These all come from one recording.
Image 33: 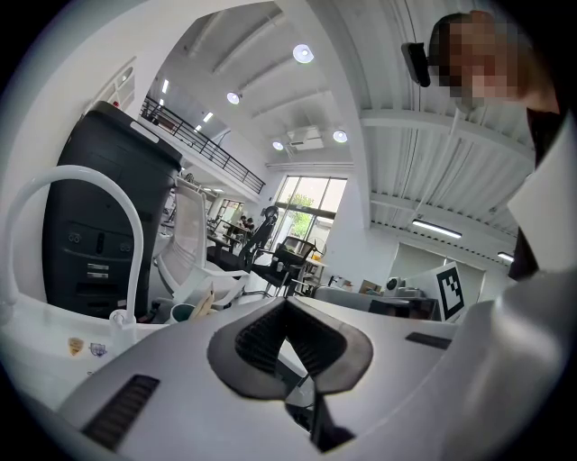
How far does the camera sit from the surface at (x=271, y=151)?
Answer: 5.84 m.
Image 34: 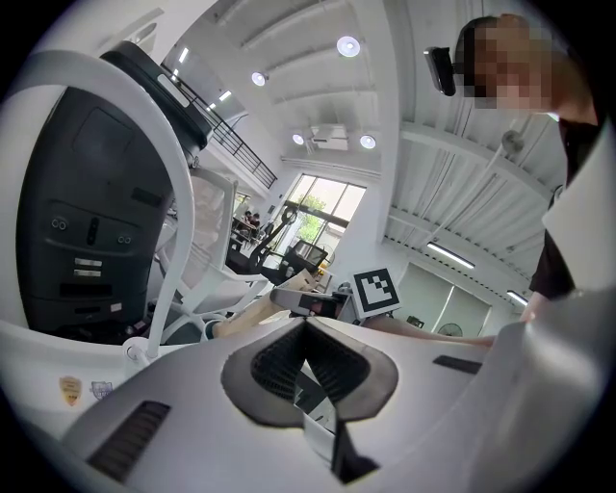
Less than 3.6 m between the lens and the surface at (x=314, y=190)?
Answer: No.
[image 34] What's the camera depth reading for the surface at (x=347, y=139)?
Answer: 3.95 m.
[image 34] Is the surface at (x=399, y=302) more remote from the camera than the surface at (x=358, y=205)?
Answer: No.
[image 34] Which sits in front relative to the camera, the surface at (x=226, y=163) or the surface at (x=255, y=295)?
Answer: The surface at (x=255, y=295).
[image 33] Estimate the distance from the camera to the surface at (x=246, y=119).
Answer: 4.43 m.
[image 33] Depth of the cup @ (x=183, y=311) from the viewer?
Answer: 0.25 m.
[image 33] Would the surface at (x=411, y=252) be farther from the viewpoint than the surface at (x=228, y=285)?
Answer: Yes.
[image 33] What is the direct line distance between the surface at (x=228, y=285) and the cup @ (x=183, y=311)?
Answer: 0.49 m.
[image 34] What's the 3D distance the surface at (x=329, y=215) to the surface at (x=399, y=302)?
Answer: 4.91 m.
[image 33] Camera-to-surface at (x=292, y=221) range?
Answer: 5.28 m.
